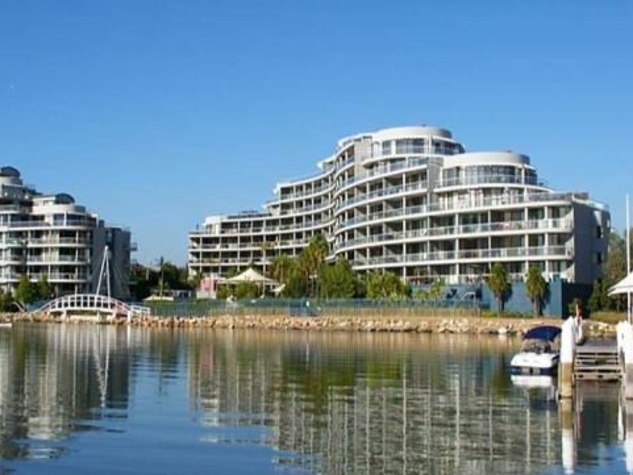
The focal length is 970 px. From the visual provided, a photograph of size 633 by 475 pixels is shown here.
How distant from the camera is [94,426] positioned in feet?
83.4

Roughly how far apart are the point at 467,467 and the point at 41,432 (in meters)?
10.8

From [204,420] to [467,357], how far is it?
2994cm

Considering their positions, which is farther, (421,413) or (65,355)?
(65,355)

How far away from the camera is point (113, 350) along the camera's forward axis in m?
59.6

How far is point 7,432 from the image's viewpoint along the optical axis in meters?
23.9

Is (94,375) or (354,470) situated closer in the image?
(354,470)

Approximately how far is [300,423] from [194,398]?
286 inches

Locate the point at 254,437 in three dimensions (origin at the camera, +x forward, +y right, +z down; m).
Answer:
(24.07, -1.54, 4.98)

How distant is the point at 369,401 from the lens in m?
31.4

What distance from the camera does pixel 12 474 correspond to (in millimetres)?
18908

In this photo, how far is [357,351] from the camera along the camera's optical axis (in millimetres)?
59780

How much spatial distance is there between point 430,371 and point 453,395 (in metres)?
10.3

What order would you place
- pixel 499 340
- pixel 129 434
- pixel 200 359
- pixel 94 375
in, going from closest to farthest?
pixel 129 434, pixel 94 375, pixel 200 359, pixel 499 340

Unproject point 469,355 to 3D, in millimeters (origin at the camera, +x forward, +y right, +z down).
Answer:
(55954, 8752, 6800)

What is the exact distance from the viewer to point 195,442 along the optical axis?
23284 mm

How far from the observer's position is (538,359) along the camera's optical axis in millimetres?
42147

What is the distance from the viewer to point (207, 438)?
23.9m

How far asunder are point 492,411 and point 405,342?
42.2 meters

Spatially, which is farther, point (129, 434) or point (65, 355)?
point (65, 355)

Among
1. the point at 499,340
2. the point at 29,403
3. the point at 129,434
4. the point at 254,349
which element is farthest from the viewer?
the point at 499,340

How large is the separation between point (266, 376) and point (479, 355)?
63.8 feet

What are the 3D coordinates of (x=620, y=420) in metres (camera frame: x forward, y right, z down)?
(27.70, 8.57, 5.16)
